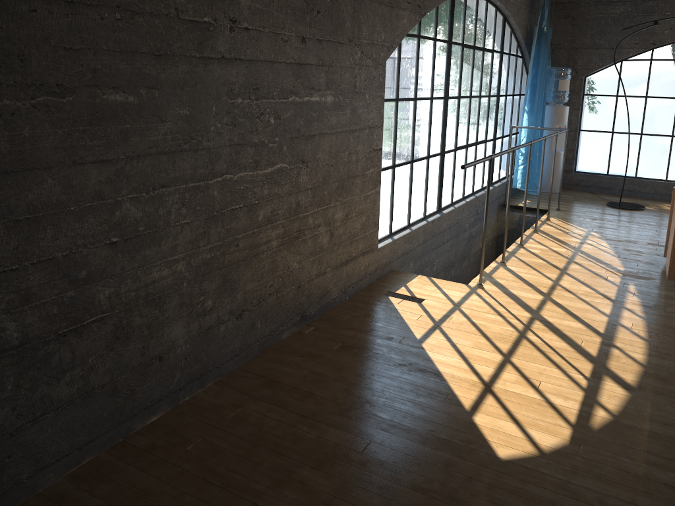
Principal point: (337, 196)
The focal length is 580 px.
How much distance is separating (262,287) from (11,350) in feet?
3.86

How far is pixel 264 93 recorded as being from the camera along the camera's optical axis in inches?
98.6

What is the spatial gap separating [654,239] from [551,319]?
92.4 inches

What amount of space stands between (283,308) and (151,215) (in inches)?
40.0

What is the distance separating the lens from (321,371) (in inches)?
101

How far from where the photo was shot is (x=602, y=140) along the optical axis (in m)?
21.2

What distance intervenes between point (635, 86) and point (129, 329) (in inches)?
882

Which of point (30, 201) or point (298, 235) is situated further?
point (298, 235)

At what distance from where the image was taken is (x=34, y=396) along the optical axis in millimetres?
1732

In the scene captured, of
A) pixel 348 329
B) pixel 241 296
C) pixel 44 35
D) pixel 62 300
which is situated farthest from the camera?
pixel 348 329

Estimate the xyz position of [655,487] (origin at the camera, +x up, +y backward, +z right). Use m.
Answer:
(-0.94, -1.88, 1.03)

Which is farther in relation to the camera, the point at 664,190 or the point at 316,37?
the point at 664,190

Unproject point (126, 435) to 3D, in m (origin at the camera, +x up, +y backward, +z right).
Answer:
(-0.85, -2.07, -0.75)

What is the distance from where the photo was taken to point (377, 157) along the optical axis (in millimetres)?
3543

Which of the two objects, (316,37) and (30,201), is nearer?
(30,201)

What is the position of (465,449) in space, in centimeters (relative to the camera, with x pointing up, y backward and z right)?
(-89, -205, 45)

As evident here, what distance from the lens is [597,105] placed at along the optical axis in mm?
21646

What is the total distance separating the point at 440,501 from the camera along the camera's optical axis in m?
1.79

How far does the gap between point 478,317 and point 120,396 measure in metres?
1.93

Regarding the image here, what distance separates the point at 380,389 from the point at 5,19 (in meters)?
1.88

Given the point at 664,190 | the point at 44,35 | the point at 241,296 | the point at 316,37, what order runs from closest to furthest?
the point at 44,35 < the point at 241,296 < the point at 316,37 < the point at 664,190

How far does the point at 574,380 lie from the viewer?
2552 mm

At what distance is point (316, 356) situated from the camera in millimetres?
2703
